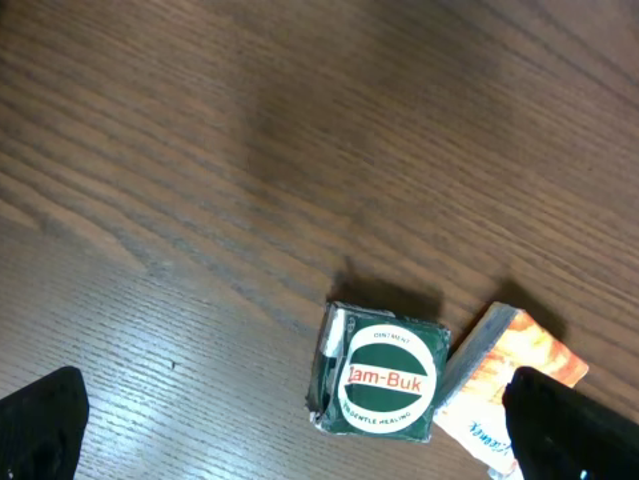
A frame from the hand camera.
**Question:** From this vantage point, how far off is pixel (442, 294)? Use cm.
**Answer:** About 25.1 cm.

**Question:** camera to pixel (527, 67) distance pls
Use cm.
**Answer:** 25.2 cm or so.

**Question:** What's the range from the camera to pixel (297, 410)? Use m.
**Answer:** The depth is 0.242 m.

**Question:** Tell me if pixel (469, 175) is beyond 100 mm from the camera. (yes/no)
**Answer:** Yes.

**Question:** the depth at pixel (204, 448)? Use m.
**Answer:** Estimated at 0.235 m.

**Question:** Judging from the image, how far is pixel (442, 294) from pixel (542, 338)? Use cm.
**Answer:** Approximately 5.4 cm.

